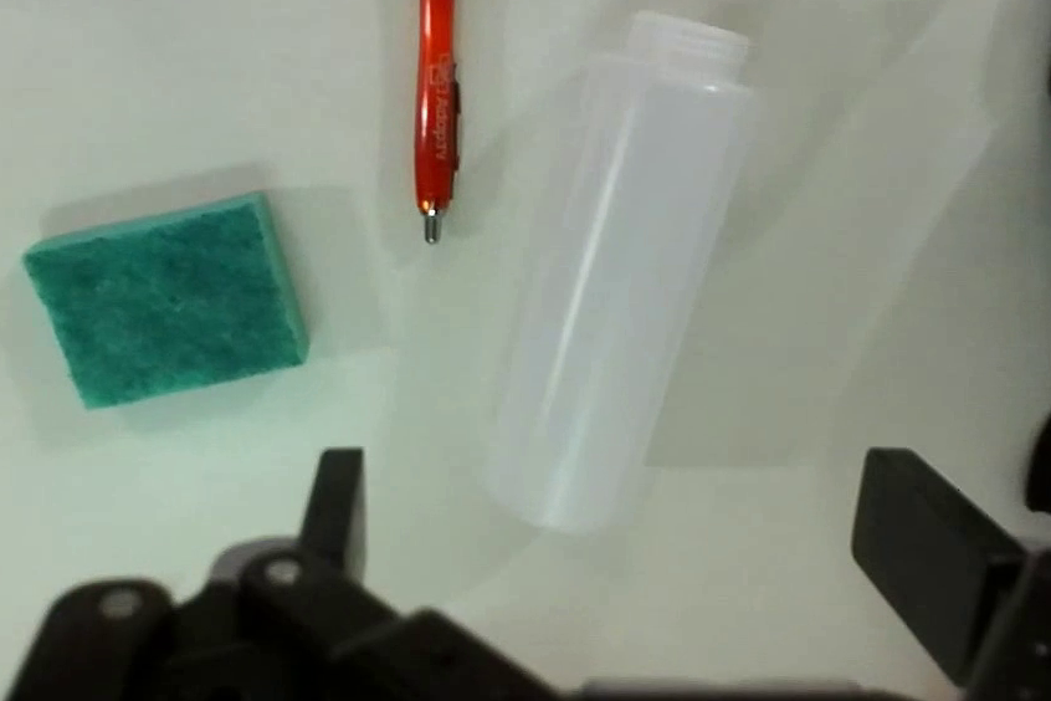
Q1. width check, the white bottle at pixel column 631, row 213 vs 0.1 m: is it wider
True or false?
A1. false

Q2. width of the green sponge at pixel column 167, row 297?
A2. 0.080 m

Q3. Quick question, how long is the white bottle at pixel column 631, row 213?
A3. 0.186 m

